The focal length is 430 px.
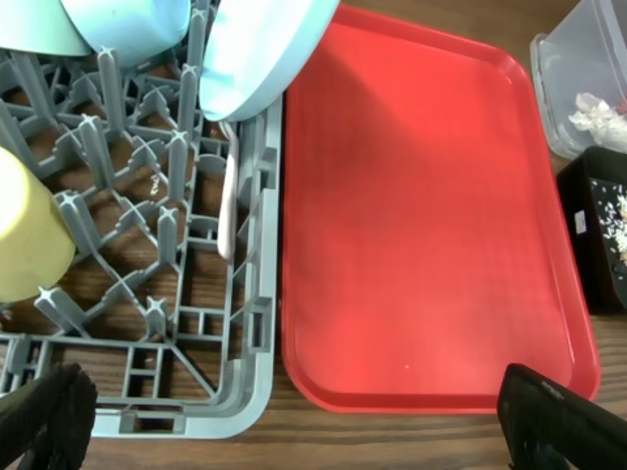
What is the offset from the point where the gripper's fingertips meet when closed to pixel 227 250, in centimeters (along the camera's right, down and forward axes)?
(-5.7, -2.3, 20.6)

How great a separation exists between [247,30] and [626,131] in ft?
1.441

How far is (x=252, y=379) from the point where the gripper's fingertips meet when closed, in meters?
0.133

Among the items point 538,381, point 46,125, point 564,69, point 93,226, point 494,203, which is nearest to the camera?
point 538,381

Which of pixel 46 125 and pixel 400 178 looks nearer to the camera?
pixel 46 125

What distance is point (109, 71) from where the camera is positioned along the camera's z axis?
0.877 feet

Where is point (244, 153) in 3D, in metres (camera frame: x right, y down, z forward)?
(-0.053, -0.063, 0.324)

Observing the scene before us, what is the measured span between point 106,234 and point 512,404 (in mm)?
295

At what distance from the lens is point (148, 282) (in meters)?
0.303

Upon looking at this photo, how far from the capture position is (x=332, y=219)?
1.227 feet

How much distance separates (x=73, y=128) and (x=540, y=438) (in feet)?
1.171

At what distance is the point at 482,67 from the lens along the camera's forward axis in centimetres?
51.5

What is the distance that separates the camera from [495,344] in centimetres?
38.1

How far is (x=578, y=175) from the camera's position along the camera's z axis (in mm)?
456

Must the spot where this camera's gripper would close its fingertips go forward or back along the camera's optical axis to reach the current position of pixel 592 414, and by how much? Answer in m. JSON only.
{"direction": "back", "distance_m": 0.025}

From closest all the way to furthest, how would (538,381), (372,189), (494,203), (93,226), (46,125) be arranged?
(538,381) → (93,226) → (46,125) → (372,189) → (494,203)

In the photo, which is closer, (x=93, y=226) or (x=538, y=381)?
(x=538, y=381)

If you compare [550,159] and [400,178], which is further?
[550,159]

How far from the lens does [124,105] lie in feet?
1.014

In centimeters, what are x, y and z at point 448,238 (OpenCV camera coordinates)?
(12.8, 0.3, 40.6)

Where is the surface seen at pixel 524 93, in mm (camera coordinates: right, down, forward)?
(248, -167, 506)

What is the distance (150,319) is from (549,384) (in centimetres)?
21.9

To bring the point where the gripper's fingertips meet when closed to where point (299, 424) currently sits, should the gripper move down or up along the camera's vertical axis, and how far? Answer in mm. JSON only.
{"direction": "down", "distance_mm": 104}

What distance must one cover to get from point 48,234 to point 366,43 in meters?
0.380

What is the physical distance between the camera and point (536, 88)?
0.527m

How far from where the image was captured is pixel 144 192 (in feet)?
1.085

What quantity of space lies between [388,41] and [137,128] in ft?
0.985
